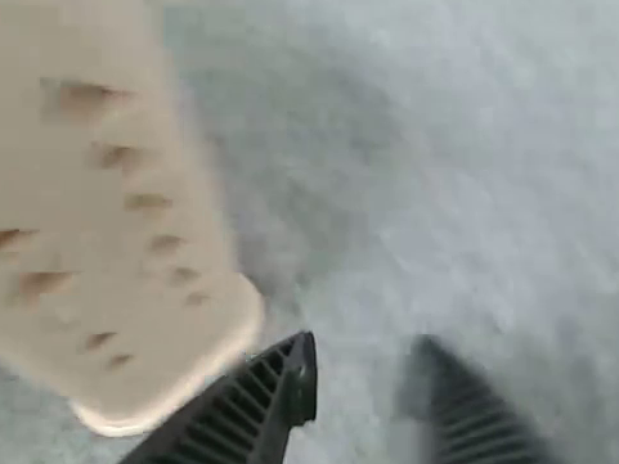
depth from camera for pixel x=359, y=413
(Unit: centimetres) It's roughly 19.3 cm from the lens.
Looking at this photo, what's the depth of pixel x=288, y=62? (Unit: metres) Roughly 0.276 m.
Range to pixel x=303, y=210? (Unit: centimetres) I'd estimate 23.4 cm.
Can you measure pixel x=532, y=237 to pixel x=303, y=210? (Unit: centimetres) They're about 9.1 cm apart.
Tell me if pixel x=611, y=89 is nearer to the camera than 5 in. nope
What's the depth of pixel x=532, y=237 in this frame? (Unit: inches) Looks like 8.7 in.
